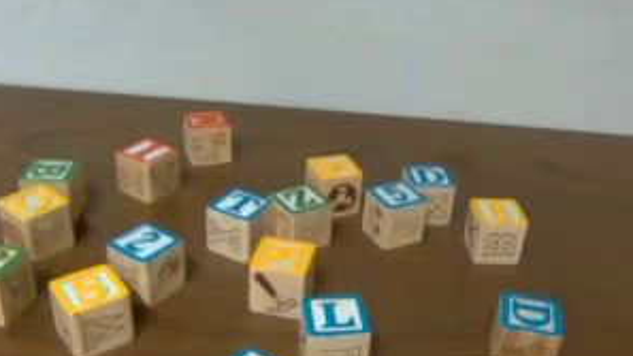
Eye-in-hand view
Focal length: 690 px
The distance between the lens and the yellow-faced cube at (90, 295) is 33.0 cm.
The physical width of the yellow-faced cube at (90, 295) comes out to 3.7 cm.
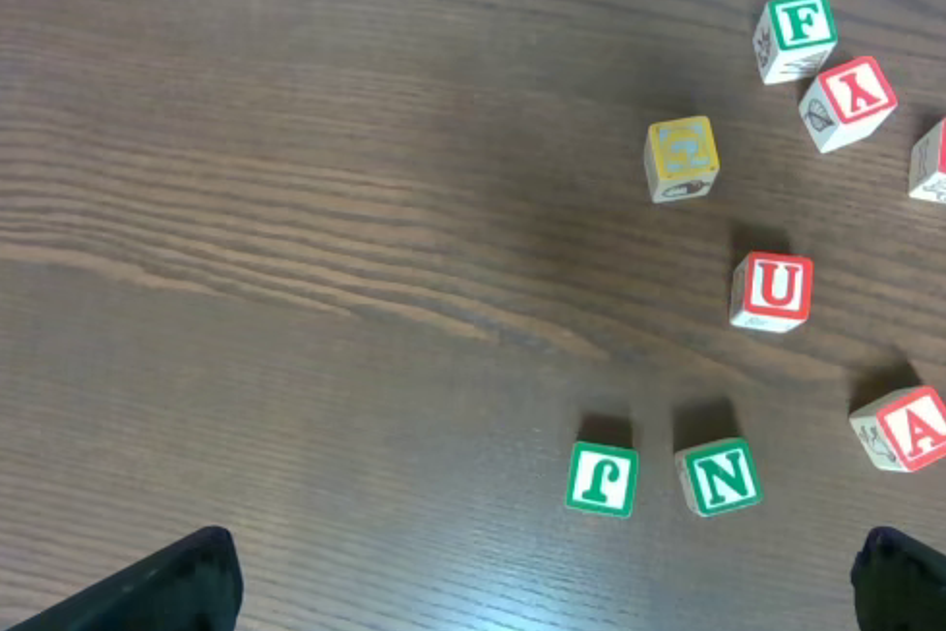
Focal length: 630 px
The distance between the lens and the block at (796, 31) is 31.5 cm.
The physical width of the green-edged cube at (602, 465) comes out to 3.0 cm.
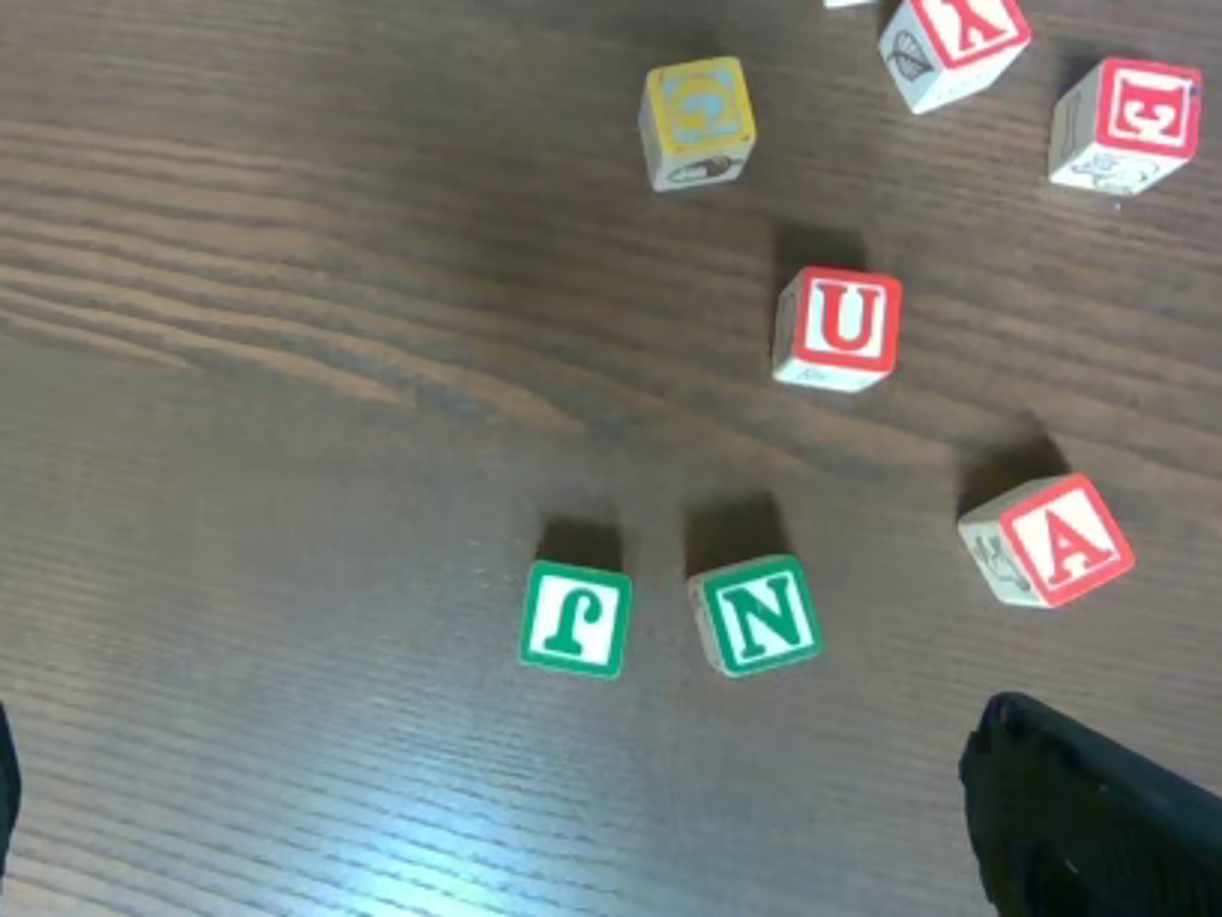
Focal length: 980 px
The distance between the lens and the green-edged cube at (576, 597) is 28.8 cm.
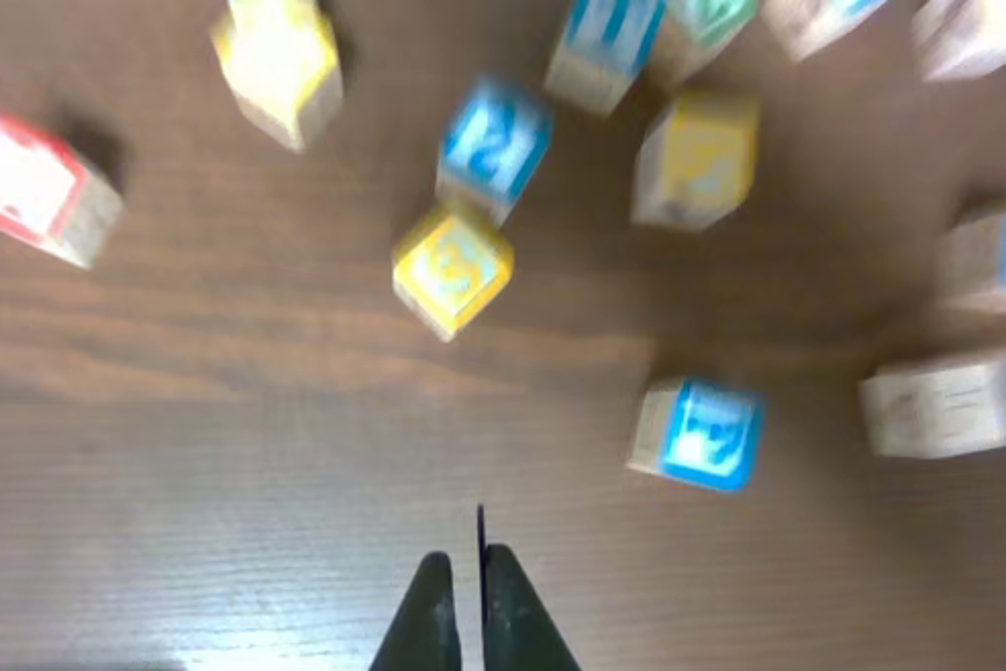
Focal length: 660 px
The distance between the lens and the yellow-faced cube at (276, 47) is 22.3 cm.
